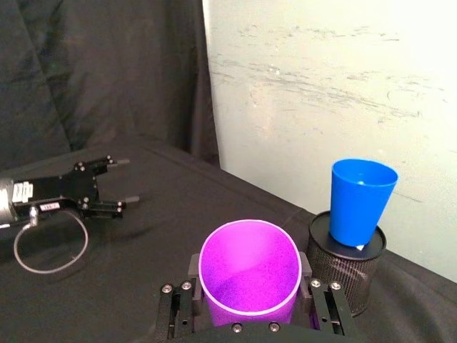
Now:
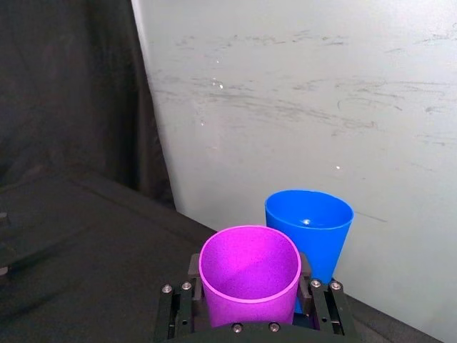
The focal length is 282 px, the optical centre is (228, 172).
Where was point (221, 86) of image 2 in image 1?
[277, 72]
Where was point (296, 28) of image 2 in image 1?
[356, 23]
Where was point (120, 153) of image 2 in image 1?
[179, 126]
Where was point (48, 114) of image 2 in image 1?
[127, 88]
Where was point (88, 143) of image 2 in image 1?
[155, 116]
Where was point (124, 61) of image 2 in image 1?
[190, 45]
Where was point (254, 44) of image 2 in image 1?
[314, 36]
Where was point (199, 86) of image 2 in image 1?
[256, 71]
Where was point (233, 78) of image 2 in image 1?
[290, 65]
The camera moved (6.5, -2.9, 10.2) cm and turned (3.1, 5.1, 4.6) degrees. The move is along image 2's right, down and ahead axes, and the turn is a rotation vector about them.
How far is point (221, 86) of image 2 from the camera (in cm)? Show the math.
In image 1: (277, 72)
Lens distortion: small
Without the rotation = (277, 72) rotated by (-3.1, -5.1, -4.6) degrees = (244, 87)
Disparity in x = 244 - 221 = 23 px
Pixels from centre = 244 - 228 = 16 px
Depth = (focal length * move right - pixels from centre * move ahead) / disparity = (282 * 6.5 - 16 * 10.2) / 23 = (1833 - 163.2) / 23 = 1669.8 / 23 = 72.6 cm
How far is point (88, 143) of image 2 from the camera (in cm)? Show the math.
In image 1: (155, 116)
Lens distortion: small
Without the rotation = (155, 116) rotated by (-3.1, -5.1, -4.6) degrees = (125, 137)
Disparity in x = 125 - 88 = 37 px
Pixels from centre = 125 - 228 = -103 px
Depth = (focal length * move right - pixels from centre * move ahead) / disparity = (282 * 6.5 - (-103) * 10.2) / 37 = (1833 - (-1050.6)) / 37 = 2883.6 / 37 = 77.9 cm
